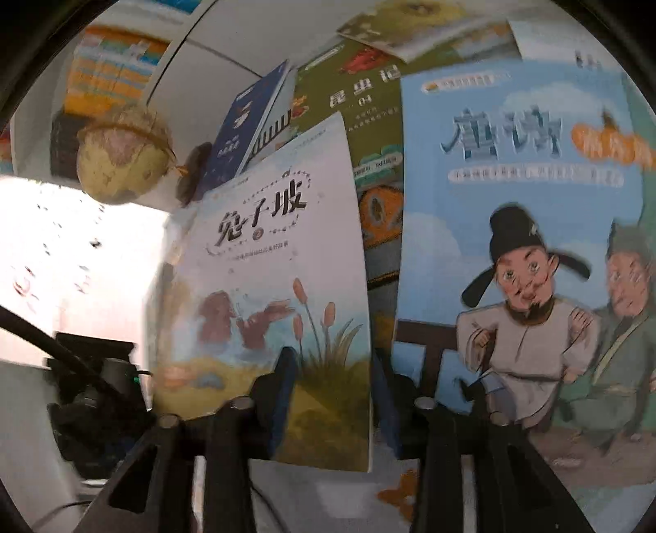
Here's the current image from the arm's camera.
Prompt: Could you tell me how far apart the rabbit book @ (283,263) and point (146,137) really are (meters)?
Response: They're about 0.337 m apart.

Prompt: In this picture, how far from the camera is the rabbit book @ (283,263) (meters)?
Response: It's 0.150 m away.

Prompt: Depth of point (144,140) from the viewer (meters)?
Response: Somewhere near 0.247 m.

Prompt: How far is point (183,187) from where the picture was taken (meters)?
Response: Approximately 0.394 m.

